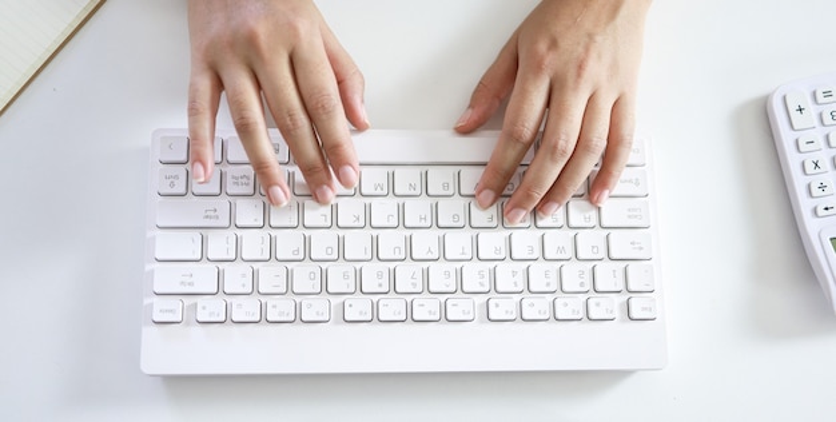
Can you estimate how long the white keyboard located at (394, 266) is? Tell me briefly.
28.8 cm end to end.
